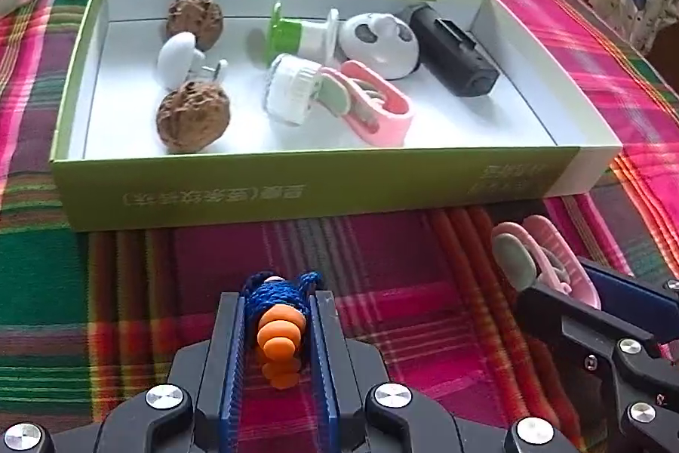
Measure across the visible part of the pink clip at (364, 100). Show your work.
Physical size ≈ 4.7 cm
Opposite edges: (324, 67), (405, 134)
Size in the image = √((405 - 324)² + (134 - 67)²) = 105 px
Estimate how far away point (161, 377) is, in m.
0.127
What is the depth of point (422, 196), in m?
0.170
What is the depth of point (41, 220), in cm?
15.4
